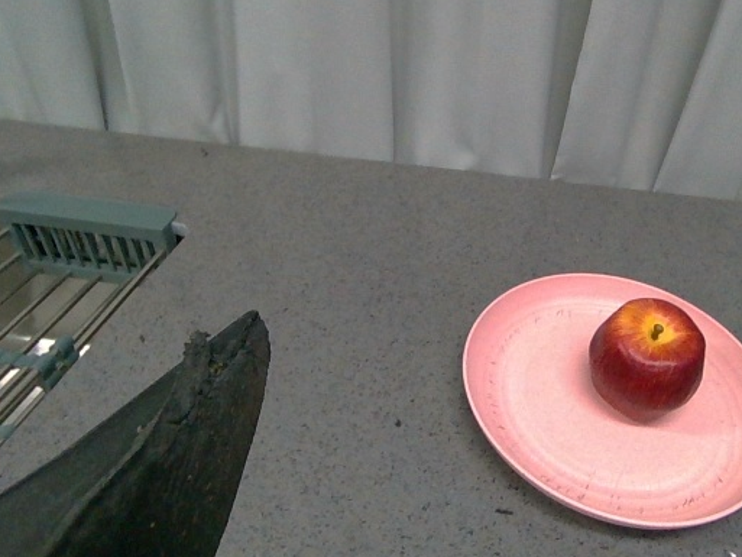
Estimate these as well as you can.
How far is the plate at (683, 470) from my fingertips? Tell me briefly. roughly 35.5 cm
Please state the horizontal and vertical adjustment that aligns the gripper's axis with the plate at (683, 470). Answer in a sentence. Go 14.9 cm to the right and 27.1 cm down.
